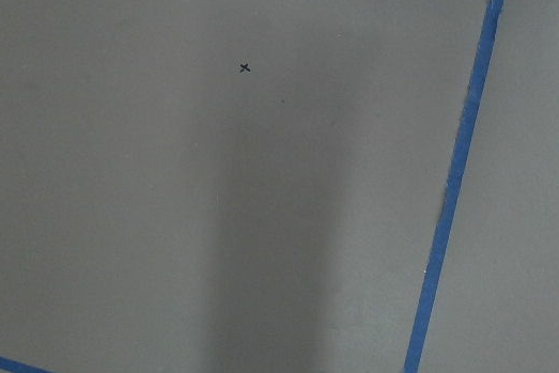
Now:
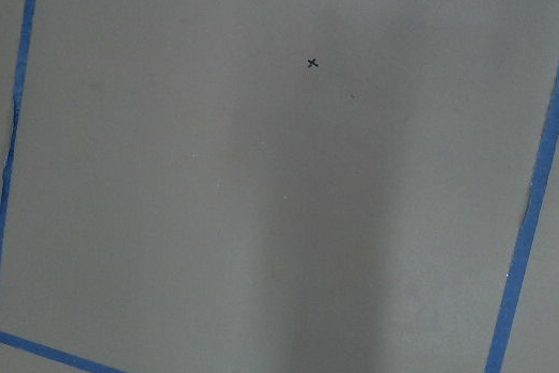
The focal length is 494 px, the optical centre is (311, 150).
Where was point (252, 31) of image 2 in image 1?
[187, 36]
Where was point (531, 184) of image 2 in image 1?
[447, 185]
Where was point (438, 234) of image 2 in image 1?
[362, 233]
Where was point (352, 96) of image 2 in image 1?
[282, 100]
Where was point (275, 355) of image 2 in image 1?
[204, 353]
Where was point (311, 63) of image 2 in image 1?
[243, 68]
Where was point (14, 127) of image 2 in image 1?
out of view
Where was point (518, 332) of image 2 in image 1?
[435, 326]
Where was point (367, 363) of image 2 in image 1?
[293, 359]
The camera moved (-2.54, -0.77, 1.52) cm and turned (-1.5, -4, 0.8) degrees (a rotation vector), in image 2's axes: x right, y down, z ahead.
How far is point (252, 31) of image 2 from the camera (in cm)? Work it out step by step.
In image 1: (187, 36)
Lens distortion: small
Without the rotation = (187, 36) rotated by (1.5, 4, -0.8) degrees = (221, 26)
Shift in x = 221 - 252 = -31 px
Pixels from centre = 221 - 311 = -90 px
Depth = (focal length × move right - pixels from centre × move ahead) / shift = (494 × (-2.54) - (-90) × 1.52) / (-31) = (-1254.76 - (-136.8)) / (-31) = -1117.96 / (-31) = 36.1 cm
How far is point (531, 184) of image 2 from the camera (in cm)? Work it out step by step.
In image 1: (447, 185)
Lens distortion: small
Without the rotation = (447, 185) rotated by (1.5, 4, -0.8) degrees = (485, 170)
Shift in x = 485 - 531 = -46 px
Pixels from centre = 485 - 311 = 174 px
Depth = (focal length × move right - pixels from centre × move ahead) / shift = (494 × (-2.54) - 174 × 1.52) / (-46) = (-1254.76 - 264.48) / (-46) = -1519.24 / (-46) = 33.0 cm
